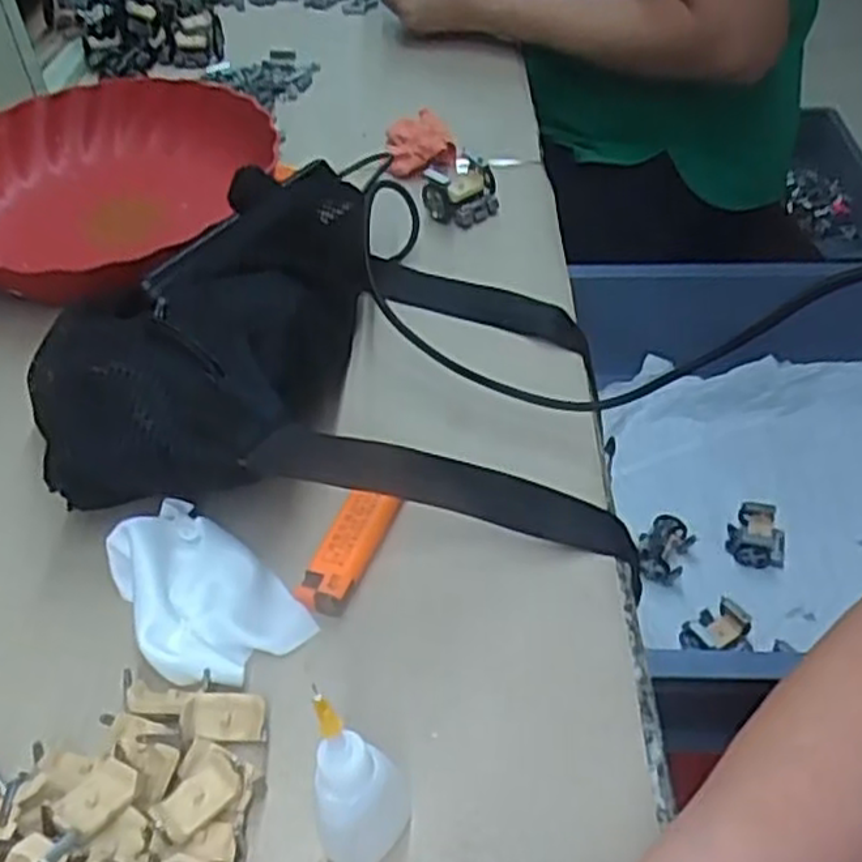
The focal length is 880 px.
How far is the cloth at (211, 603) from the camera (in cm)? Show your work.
Edges: (111, 530), (243, 683)
True size ≈ 8.9 cm
Apparent size = √((243 - 111)² + (683 - 530)²) = 202 px
Depth = focal length · true size / apparent size = 880 · 8.9 / 202 = 38.8 cm
